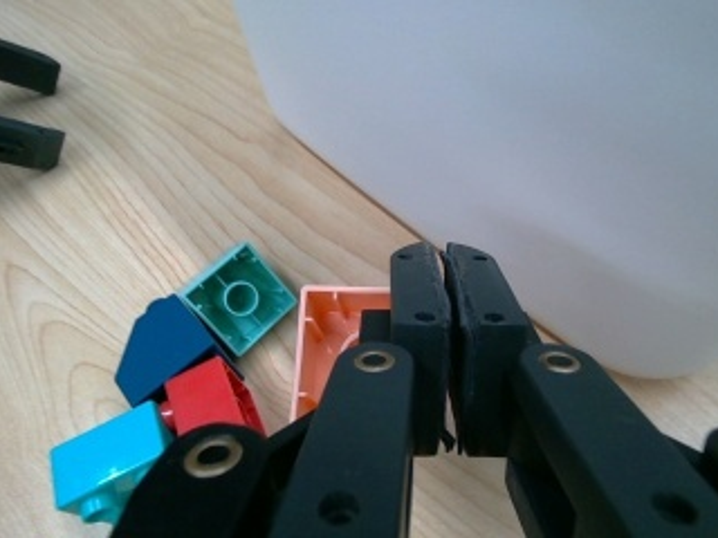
Guess how far the point at (99, 234) is from the lens. Reply in plain English. Answer: Along the camera's viewing axis, the point at (99, 234) is 249 millimeters out.
Estimate how far the white bin at (597, 135) lies from the green brick at (236, 297) in the physical scene. Reply in plain English. Answer: The 3D distance between the green brick at (236, 297) and the white bin at (597, 135) comes to 141 millimeters.
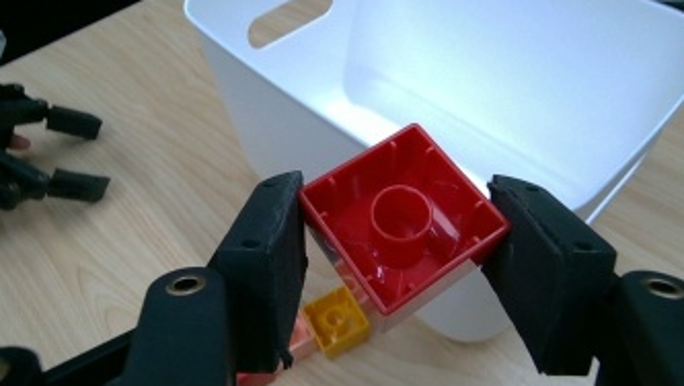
Guess how far the point at (331, 247) is from the lens. Reply in plain English. Answer: Along the camera's viewing axis, the point at (331, 247) is 92 millimeters out.
Estimate how far the point at (181, 218) lies from the red brick at (401, 218) in the physical scene. Reply in plain English. Answer: The 3D distance between the red brick at (401, 218) and the point at (181, 218) comes to 291 millimeters.
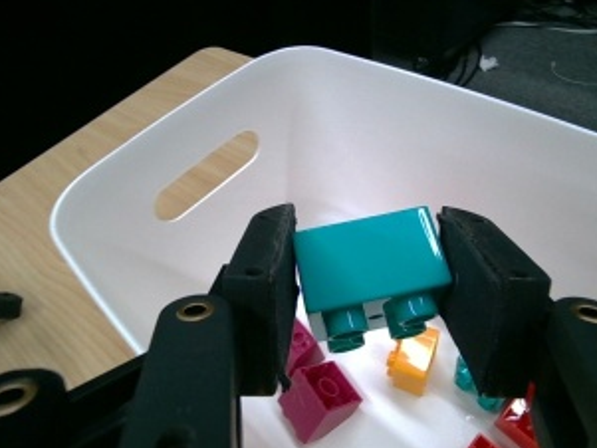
Guess how far the teal brick at (369, 260) is from the lens. Reply in plain English. Answer: Along the camera's viewing axis, the teal brick at (369, 260) is 93 millimeters out.
Estimate how far the point at (423, 44) lies from the teal brick at (369, 260) in the physical scene. Reply in plain English. Answer: The 3D distance between the teal brick at (369, 260) and the point at (423, 44) comes to 1523 millimeters.
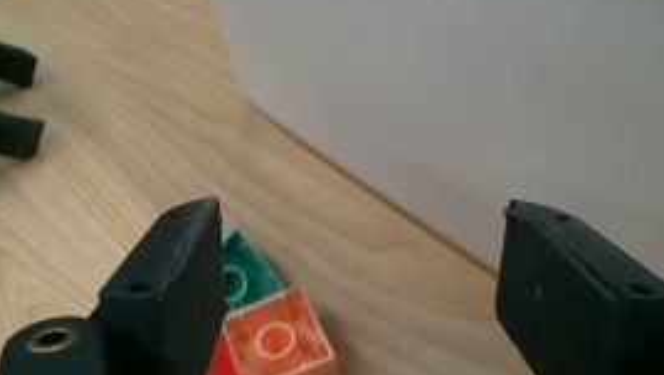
Guess how far the orange studded brick at (282, 354) is from the lens. Reply in plain English. Answer: Along the camera's viewing axis, the orange studded brick at (282, 354) is 174 millimeters out.
Estimate how far the point at (652, 371) lies from the orange studded brick at (282, 354) in the physical scene. Reply in plain English. Answer: The 3D distance between the orange studded brick at (282, 354) and the point at (652, 371) comes to 121 millimeters.
